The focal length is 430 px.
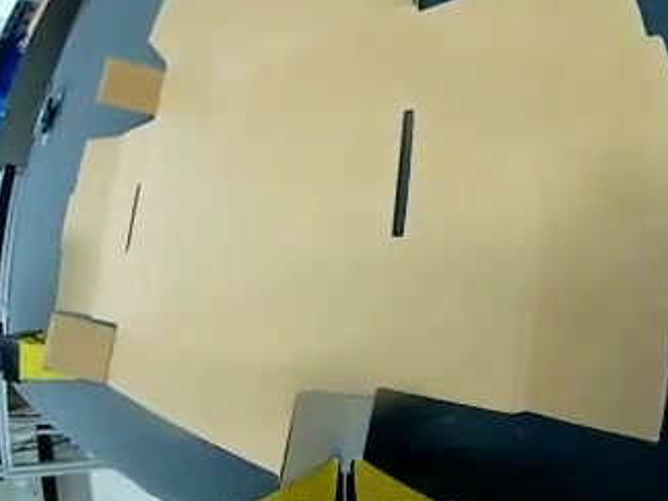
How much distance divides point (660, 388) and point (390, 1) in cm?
16.4

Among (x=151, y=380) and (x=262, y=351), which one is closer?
(x=262, y=351)

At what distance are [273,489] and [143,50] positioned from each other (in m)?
0.352

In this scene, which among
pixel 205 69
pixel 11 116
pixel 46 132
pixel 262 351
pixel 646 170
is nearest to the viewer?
pixel 646 170

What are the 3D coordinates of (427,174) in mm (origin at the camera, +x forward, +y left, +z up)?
(132, -29, 24)

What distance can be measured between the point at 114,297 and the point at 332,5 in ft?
0.710

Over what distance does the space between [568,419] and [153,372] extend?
19.9 cm

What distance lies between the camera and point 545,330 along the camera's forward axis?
3.95 inches

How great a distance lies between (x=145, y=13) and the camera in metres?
0.357

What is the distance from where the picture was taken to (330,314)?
14.5 cm

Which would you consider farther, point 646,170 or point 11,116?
point 11,116

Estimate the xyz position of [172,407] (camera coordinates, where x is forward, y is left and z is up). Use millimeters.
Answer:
(197, 82, -76)

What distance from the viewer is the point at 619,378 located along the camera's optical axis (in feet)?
0.280

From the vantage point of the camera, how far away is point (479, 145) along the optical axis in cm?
12.2

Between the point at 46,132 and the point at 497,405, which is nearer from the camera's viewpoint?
the point at 497,405

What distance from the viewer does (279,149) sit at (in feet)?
0.585

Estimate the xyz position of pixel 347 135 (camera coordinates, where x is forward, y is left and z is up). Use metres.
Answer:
(0.156, -0.005, 0.043)

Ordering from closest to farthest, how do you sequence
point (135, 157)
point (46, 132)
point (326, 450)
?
point (326, 450) → point (135, 157) → point (46, 132)

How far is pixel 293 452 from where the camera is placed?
115 mm

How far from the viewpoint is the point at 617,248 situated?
9.1 centimetres

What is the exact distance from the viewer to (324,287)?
14.9cm

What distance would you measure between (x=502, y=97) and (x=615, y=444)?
102mm

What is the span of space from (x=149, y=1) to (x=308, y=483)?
45.1cm
